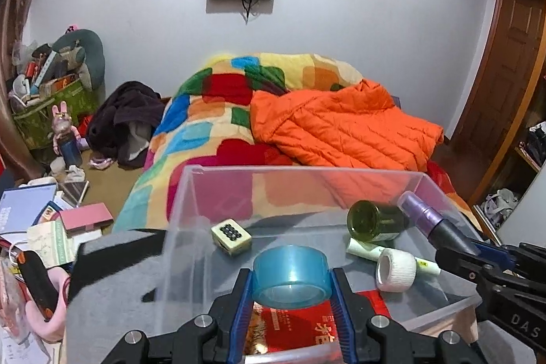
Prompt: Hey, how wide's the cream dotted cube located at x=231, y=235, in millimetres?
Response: 38 millimetres.

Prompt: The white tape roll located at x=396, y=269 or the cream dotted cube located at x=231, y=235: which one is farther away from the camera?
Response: The cream dotted cube.

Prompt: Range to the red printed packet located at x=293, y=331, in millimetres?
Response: 149 millimetres.

